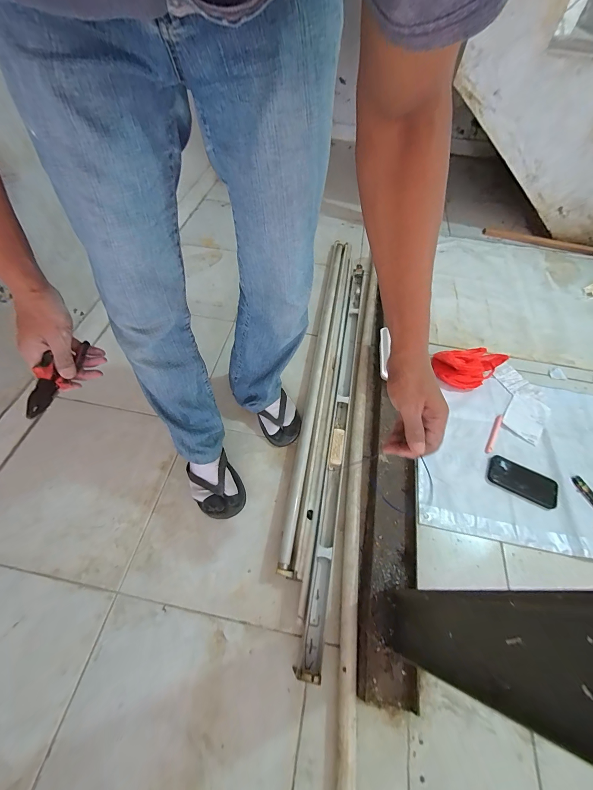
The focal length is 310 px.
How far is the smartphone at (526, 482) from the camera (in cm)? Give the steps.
Opposite edges: (487, 466), (557, 498)
Actual size across the view ≈ 19.6 cm
Size in the image = √((557 − 487)² + (498 − 466)²) = 77 px
Distance = focal length × actual size ÷ size in the image = 310 × 19.6 ÷ 77 = 78.9 cm
